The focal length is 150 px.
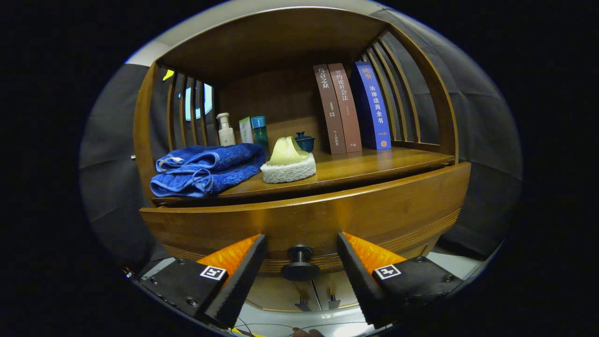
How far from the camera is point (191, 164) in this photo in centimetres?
18.1

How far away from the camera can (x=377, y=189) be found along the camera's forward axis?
0.12 m

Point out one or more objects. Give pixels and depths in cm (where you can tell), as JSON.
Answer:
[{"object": "countertop", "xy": [374, 164], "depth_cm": 19.6}, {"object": "pump bottle", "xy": [225, 129], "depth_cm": 36.6}, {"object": "dark lidded cup", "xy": [304, 140], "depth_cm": 36.7}, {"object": "teal bottle", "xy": [259, 131], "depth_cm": 36.8}, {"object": "folded blue towel", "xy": [206, 169]}]

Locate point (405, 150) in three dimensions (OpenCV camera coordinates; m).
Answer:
(0.211, -0.058, 0.261)

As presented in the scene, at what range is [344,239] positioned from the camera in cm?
11.6

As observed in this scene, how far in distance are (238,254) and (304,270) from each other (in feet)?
0.18

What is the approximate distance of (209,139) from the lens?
16.03 inches

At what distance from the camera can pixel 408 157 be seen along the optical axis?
199 mm

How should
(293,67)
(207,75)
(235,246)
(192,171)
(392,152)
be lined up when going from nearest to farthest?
1. (235,246)
2. (192,171)
3. (392,152)
4. (207,75)
5. (293,67)

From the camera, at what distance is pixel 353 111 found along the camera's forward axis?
309 millimetres

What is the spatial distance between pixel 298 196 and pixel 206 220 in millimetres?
104

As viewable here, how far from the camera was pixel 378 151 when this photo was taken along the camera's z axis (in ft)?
0.97

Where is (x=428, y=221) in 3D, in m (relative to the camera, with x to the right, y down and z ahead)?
(0.153, 0.065, 0.130)

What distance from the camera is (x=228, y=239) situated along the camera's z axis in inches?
5.20

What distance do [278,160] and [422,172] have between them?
0.609 feet

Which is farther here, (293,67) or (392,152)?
(293,67)

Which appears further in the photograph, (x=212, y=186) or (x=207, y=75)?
(x=207, y=75)

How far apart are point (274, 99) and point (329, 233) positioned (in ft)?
1.59
